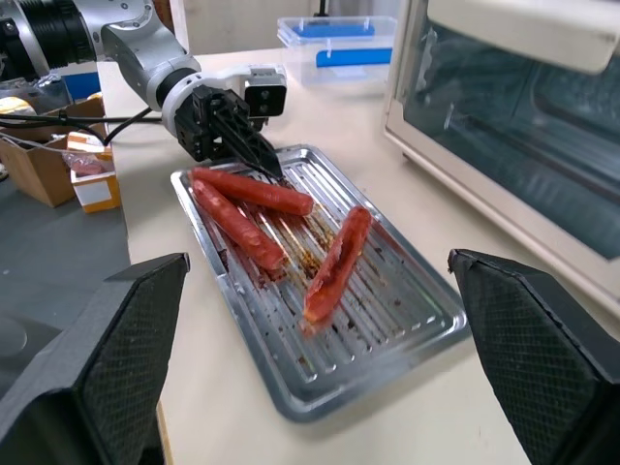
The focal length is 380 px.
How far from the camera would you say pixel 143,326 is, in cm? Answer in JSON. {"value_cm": 7.4}
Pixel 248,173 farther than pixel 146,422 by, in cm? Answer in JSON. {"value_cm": 27.8}
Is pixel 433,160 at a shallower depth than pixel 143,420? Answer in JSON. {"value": false}
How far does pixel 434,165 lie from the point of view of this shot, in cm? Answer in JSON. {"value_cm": 34.7}
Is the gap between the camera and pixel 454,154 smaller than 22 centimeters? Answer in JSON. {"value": false}
